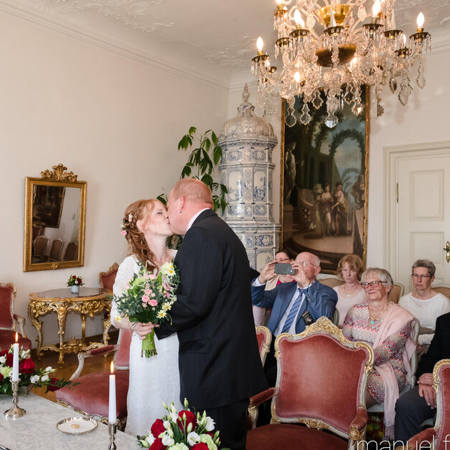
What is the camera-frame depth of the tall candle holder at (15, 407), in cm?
221.1
